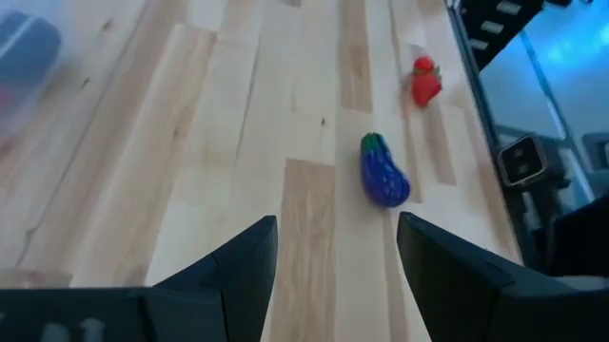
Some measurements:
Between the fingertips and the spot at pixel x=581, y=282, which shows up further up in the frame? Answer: the fingertips
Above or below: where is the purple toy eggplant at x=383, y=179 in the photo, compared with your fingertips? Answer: above
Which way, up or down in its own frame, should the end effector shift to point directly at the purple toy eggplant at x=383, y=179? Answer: down
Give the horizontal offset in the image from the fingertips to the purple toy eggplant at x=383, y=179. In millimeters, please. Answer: 53 right
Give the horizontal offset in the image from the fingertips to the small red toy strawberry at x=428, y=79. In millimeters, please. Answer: 124 right
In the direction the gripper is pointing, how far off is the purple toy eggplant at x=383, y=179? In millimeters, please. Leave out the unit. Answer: 146
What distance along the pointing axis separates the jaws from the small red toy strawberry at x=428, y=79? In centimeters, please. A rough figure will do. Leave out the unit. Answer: 26
